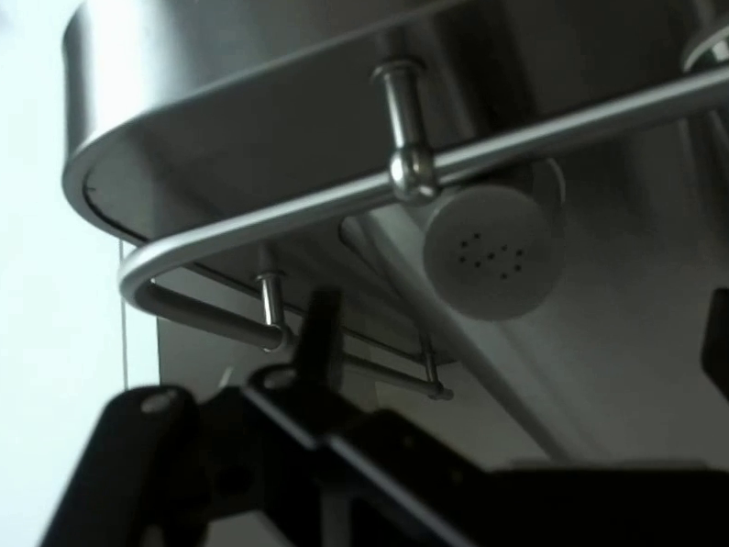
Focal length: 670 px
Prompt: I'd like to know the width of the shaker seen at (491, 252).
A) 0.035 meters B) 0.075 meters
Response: A)

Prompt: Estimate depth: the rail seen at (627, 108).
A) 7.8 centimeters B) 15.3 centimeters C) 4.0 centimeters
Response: B)

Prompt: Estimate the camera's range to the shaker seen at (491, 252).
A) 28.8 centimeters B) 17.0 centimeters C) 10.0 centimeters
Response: B)

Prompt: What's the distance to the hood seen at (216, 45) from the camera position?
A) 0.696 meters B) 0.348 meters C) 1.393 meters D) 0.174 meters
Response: D)

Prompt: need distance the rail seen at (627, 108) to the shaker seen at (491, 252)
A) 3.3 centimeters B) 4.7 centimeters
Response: B)

